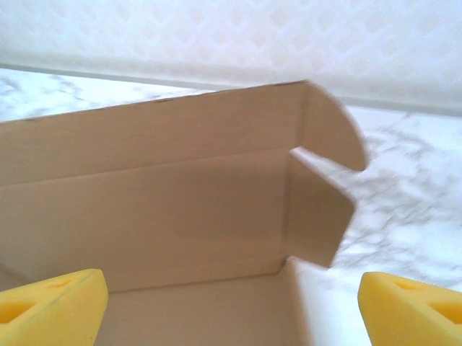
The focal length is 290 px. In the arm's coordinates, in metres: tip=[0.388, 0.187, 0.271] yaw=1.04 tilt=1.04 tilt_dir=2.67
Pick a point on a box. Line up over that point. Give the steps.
Box: at (182, 196)
Where the gripper would land: (256, 343)
Offset right in the picture ≈ -0.044 m
Offset up in the picture ≈ 0.079 m
Picture right, in the arm's axes = (cos(yaw), sin(yaw)) = (cos(1.04), sin(1.04)) = (0.506, 0.862)
Picture up, in the arm's axes = (-sin(yaw), cos(yaw)) = (-0.862, 0.506)
Move = offset right × picture right + offset up × picture up = -0.044 × (0.506, 0.862) + 0.079 × (-0.862, 0.506) = (-0.090, 0.002) m
Goal = tip + move = (0.388, 0.187) + (-0.090, 0.002) = (0.298, 0.189) m
Distance to move = √((-0.090)² + 0.002²) = 0.090 m
Lined up already (within 0.02 m)? 0.090 ≥ 0.02, so no
